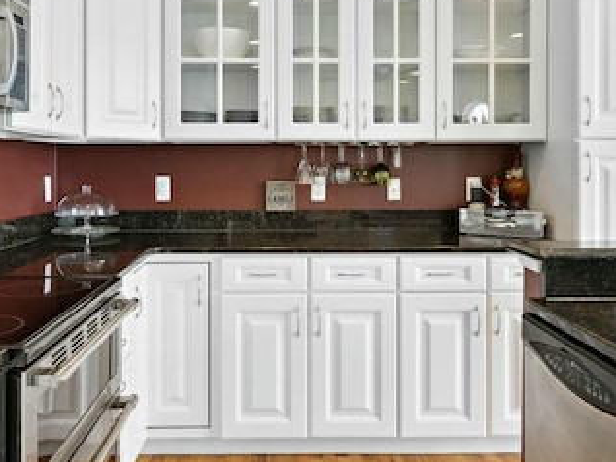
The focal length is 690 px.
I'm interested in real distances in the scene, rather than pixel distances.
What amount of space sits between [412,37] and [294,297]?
1.32 meters

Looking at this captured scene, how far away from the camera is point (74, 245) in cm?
287

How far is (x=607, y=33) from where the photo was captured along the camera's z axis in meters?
2.90

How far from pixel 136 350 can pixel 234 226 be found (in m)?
0.99

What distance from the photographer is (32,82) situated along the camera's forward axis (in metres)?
2.20

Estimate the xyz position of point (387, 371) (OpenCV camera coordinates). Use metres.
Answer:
(0.33, 0.58, 2.97)

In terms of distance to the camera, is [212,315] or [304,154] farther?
[304,154]

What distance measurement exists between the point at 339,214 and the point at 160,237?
0.89 m

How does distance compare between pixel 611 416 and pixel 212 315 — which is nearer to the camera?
pixel 611 416

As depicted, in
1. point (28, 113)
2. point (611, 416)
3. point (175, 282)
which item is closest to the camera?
point (611, 416)

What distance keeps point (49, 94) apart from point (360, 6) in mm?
1479

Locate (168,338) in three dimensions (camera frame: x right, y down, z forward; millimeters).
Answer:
(-587, 444, 2924)

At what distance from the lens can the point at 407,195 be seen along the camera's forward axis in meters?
3.51

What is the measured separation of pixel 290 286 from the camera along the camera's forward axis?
2933 mm

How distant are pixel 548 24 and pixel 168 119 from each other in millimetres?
1802

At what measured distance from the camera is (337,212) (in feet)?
11.5

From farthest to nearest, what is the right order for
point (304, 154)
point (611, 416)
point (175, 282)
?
point (304, 154), point (175, 282), point (611, 416)

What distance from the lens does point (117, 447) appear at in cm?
206

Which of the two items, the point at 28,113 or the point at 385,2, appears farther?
the point at 385,2

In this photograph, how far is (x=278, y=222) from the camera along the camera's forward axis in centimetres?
348

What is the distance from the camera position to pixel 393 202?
3.52m

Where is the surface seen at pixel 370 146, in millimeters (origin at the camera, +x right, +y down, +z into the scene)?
(309, -428, 3470)

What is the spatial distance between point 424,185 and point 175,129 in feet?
4.16
